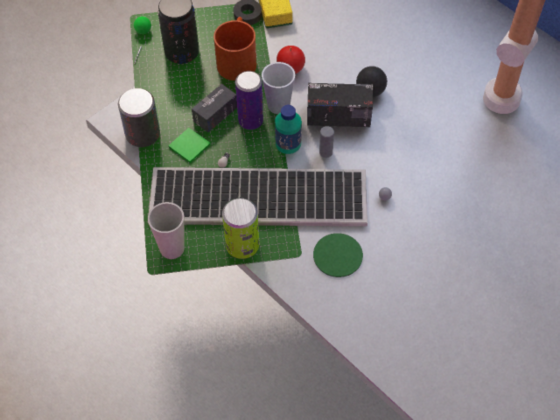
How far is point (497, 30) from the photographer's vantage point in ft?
7.258

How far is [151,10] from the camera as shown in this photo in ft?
10.522

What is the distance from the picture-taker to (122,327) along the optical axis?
259.1 cm

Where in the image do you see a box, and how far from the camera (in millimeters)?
[214,108], 2043 millimeters

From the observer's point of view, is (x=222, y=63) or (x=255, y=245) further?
(x=222, y=63)

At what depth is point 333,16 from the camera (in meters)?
2.240

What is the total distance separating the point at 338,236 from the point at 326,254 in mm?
46

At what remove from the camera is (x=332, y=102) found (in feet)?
6.619

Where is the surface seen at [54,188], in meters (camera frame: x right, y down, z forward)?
(-0.652, -0.062, 2.832)

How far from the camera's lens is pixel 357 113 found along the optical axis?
202.9 centimetres

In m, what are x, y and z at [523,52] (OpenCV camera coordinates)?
(0.478, -0.310, 1.920)

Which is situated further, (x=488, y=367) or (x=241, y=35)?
(x=241, y=35)

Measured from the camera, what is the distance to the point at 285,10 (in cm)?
219.7

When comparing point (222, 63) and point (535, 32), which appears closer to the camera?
point (535, 32)

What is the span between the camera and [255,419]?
245.1cm

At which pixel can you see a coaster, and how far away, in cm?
(338,255), 189.7 cm

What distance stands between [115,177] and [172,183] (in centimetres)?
91.5

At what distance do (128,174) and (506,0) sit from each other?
1.202 meters

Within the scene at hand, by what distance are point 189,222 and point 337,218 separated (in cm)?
29.2
